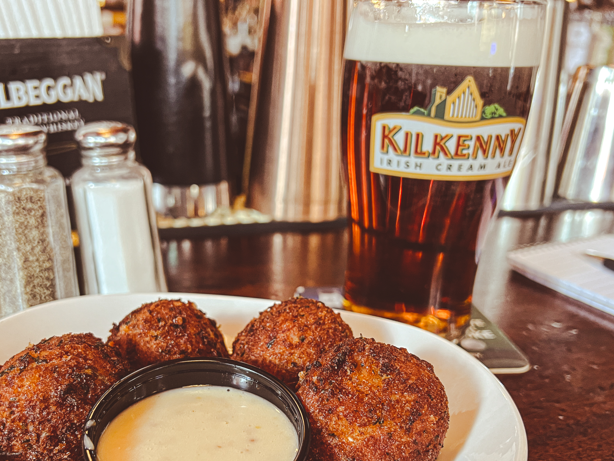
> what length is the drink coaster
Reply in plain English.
close to 4.2 inches
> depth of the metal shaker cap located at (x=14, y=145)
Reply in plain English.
About 12.4 inches from the camera.
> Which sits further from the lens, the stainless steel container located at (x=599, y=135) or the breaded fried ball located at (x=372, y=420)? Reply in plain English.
The stainless steel container is further.
